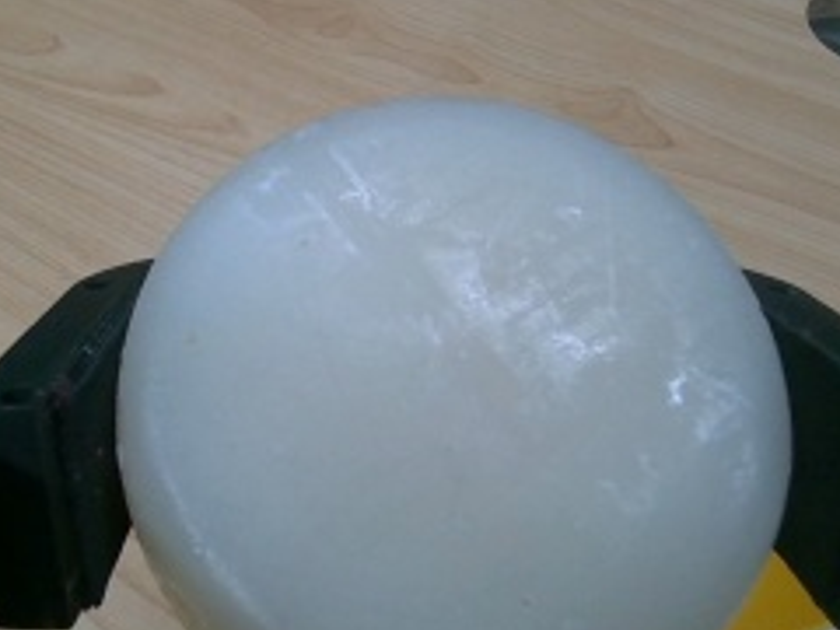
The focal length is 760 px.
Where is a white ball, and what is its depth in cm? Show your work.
Location: (453, 411)
Endpoints: (120, 400), (785, 400)
Span in the image = 785 − 120 = 665 px
Physical span ≈ 6.3 cm
Depth = focal length × physical span / span in the image = 760 × 6.3 / 665 = 7.2 cm
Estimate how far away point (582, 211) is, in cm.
7.4
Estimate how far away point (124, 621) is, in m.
0.18
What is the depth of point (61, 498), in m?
0.07
